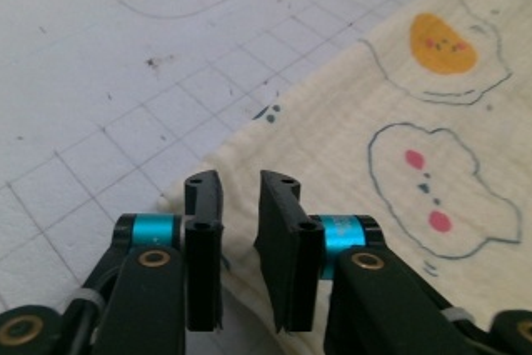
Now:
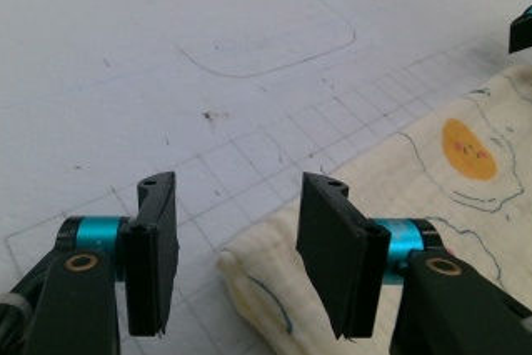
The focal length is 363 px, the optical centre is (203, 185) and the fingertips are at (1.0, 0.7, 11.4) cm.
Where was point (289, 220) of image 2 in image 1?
[228, 156]
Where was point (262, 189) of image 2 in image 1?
[211, 125]
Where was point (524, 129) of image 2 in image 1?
[514, 7]
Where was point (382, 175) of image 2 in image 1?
[335, 91]
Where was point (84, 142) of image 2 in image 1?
[24, 113]
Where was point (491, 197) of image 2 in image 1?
[469, 89]
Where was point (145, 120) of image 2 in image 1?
[86, 80]
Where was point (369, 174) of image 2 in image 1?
[319, 91]
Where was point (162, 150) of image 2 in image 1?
[104, 106]
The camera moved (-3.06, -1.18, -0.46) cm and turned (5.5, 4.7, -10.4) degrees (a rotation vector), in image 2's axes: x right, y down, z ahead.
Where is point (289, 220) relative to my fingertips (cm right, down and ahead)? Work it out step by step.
In image 1: (228, 156)
Lens distortion: small
Without the rotation = (228, 156) rotated by (-5.5, -4.7, 10.4) degrees = (200, 193)
Shift in x = 200 − 289 = -89 px
Pixels from centre = 200 − 203 = -3 px
Depth = (focal length × move right − pixels from centre × move ahead) ÷ shift = (363 × (-3.06) − (-3) × (-0.46)) ÷ (-89) = (-1110.78 − 1.38) ÷ (-89) = -1112.16 ÷ (-89) = 12.5 cm
Right of the camera = (x − centre x) × depth ÷ focal length = (289 − 203) × 12.5 ÷ 363 = 3.0 cm
Down from the camera = (y − centre y) × depth ÷ focal length = (220 − 185) × 12.5 ÷ 363 = 1.2 cm
From the fingertips = (right, down, depth) − fingertips = (3.0, 1.2, 12.5) − (1.0, 0.7, 11.4) = (2.0, 0.5, 1.1) cm
Between the fingers? maybe
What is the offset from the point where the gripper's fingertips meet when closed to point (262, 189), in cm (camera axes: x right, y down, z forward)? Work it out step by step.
In image 1: (211, 125)
Lens distortion: small
Without the rotation = (211, 125) rotated by (-5.5, -4.7, 10.4) degrees = (189, 160)
Shift in x = 189 − 262 = -73 px
Pixels from centre = 189 − 203 = -14 px
Depth = (focal length × move right − pixels from centre × move ahead) ÷ shift = (363 × (-3.06) − (-14) × (-0.46)) ÷ (-73) = (-1110.78 − 6.44) ÷ (-73) = -1117.22 ÷ (-73) = 15.3 cm
Right of the camera = (x − centre x) × depth ÷ focal length = (262 − 203) × 15.3 ÷ 363 = 2.5 cm
Down from the camera = (y − centre y) × depth ÷ focal length = (189 − 185) × 15.3 ÷ 363 = 0.2 cm
From the fingertips = (right, down, depth) − fingertips = (2.5, 0.2, 15.3) − (1.0, 0.7, 11.4) = (1.5, -0.5, 3.9) cm
Between the fingers? no
